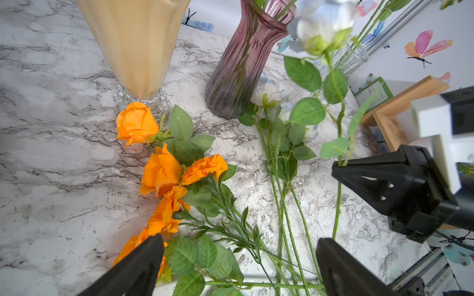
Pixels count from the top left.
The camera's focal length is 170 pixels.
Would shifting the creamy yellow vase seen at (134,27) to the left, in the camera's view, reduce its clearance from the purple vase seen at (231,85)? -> no
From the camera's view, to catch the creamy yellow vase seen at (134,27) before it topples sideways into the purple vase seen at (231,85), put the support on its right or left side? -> right
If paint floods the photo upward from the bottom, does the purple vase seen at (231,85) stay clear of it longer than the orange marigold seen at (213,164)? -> yes
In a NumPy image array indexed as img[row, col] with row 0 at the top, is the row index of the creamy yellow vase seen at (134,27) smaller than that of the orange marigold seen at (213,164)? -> yes
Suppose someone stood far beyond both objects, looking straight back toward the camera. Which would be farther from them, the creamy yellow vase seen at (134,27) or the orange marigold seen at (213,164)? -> the creamy yellow vase
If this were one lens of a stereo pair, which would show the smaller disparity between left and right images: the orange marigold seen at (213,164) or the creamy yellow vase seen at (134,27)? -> the orange marigold
